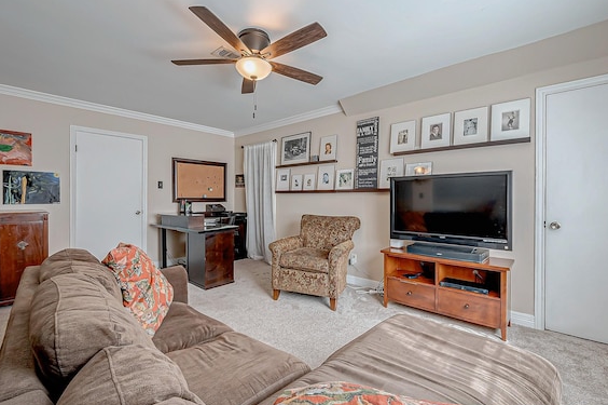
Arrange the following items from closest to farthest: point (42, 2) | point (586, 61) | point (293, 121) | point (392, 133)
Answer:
1. point (42, 2)
2. point (586, 61)
3. point (392, 133)
4. point (293, 121)

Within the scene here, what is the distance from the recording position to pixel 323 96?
3547 mm

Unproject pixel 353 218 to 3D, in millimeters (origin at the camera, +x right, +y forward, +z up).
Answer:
(575, 3455, -191)

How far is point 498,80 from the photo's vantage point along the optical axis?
8.92 feet

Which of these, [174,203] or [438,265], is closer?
[438,265]

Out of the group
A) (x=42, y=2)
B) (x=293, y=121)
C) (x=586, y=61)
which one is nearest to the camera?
(x=42, y=2)

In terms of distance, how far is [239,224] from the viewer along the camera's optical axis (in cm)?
512

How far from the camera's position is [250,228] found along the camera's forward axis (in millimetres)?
5014

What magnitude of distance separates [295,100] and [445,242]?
2396 millimetres

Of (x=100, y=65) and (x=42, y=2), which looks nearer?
(x=42, y=2)

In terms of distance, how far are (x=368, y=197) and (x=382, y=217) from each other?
311 millimetres

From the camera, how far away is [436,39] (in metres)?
2.31

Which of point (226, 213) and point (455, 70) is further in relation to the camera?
point (226, 213)

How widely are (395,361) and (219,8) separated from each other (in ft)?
7.44

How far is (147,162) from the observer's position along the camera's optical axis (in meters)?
4.22

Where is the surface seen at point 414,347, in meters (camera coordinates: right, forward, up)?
(0.48, 1.30, -0.64)

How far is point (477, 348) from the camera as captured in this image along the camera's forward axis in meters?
1.31

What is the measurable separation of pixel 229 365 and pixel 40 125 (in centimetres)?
392

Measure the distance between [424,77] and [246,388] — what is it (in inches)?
121

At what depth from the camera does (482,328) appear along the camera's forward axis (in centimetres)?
253

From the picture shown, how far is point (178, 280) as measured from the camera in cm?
201

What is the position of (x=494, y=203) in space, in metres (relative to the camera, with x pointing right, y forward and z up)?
(1.59, 2.48, -0.01)

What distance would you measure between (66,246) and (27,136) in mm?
1383
